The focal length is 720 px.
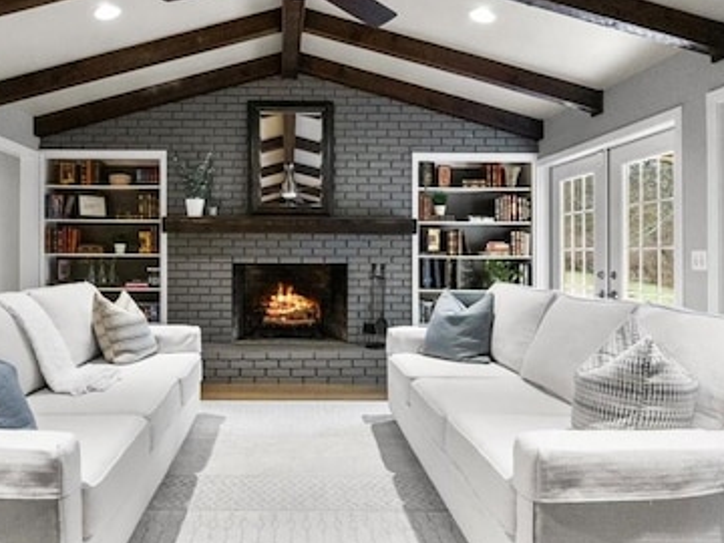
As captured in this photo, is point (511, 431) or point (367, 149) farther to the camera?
point (367, 149)

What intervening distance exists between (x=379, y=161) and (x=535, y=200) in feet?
4.74

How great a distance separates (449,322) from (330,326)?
2695mm

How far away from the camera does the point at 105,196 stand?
6566 mm

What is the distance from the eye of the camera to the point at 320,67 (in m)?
6.27

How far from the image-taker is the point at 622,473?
6.24 ft

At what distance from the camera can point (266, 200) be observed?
641cm

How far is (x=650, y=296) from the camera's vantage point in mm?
4885

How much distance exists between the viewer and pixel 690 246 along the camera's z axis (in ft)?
14.0

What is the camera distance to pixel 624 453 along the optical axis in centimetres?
191

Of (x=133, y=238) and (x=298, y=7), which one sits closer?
(x=298, y=7)

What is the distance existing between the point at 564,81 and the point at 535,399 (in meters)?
3.01

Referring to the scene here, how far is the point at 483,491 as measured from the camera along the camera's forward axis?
2305 mm

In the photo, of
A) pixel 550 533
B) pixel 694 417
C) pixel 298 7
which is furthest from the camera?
pixel 298 7

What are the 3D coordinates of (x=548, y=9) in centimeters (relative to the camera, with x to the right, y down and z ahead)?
(98, -141, 392)

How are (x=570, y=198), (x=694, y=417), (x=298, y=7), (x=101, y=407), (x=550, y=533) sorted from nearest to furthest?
1. (x=550, y=533)
2. (x=694, y=417)
3. (x=101, y=407)
4. (x=298, y=7)
5. (x=570, y=198)

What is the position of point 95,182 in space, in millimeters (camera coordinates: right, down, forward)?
(-2435, -818, 6328)

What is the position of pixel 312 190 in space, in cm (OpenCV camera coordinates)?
(-46, -74, 646)

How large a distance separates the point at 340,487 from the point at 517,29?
10.0ft

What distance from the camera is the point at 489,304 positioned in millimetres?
4376

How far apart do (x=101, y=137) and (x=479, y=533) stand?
5214mm

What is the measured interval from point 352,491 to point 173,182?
3.94 meters
